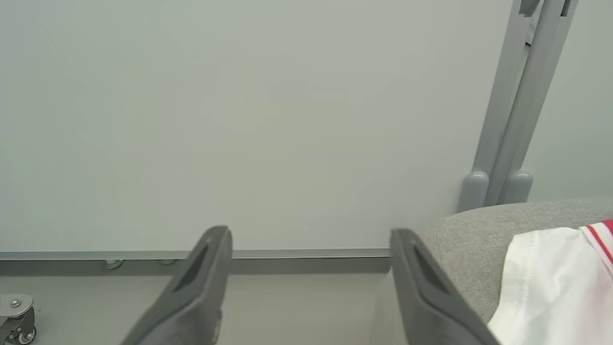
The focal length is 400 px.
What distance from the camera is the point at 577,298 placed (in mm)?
240

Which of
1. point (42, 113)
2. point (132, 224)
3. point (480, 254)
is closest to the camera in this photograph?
point (480, 254)

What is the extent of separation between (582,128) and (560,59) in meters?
0.119

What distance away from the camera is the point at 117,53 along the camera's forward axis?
1.768 feet

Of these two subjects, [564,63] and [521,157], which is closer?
[564,63]

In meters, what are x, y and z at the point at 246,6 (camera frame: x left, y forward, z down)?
(0.076, 0.517, -0.207)

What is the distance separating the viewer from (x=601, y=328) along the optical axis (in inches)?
8.96

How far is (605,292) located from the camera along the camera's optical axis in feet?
0.808

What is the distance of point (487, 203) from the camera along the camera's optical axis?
2.174 feet

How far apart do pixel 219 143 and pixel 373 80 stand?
0.242 metres

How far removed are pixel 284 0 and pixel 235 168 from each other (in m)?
0.251

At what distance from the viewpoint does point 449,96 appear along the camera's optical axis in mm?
580

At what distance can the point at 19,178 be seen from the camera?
24.77 inches

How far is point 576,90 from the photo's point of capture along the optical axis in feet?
1.893

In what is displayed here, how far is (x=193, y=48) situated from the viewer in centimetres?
54.0

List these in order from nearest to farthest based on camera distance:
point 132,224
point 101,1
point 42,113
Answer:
point 101,1, point 42,113, point 132,224

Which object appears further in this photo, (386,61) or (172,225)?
(172,225)

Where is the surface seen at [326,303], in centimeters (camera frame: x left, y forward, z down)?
(-3.5, 69.3, 23.4)

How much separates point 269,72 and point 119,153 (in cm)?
26.7

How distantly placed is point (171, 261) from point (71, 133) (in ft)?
1.006

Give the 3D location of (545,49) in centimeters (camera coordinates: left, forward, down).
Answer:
(-32.0, 55.3, -16.5)

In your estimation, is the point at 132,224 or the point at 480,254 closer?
the point at 480,254

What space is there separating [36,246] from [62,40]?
15.34 inches
